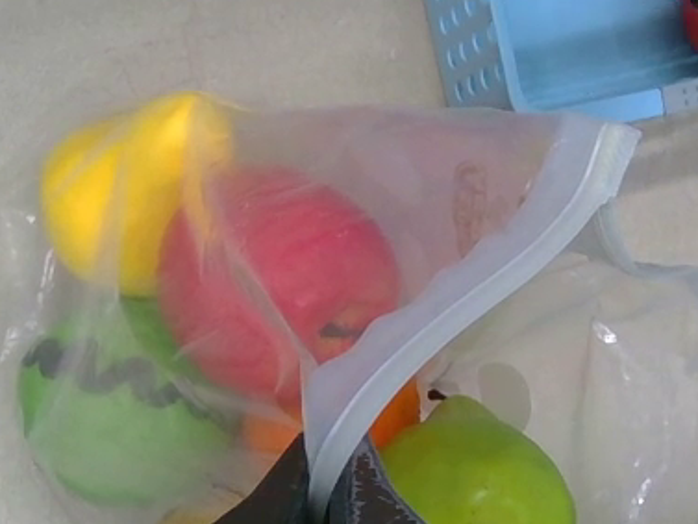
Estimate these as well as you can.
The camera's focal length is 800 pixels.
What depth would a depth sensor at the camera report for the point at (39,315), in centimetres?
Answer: Around 33.6 cm.
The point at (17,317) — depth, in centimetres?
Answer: Around 33.4 cm.
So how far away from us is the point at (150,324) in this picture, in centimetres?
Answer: Around 26.3 cm.
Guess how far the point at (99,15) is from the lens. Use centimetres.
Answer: Around 33.9 cm.
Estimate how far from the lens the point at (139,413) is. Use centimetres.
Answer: Around 26.6 cm.
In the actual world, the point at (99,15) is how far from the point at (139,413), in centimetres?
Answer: Around 17.3 cm.
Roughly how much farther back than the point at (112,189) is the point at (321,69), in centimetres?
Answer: Around 9.7 cm.
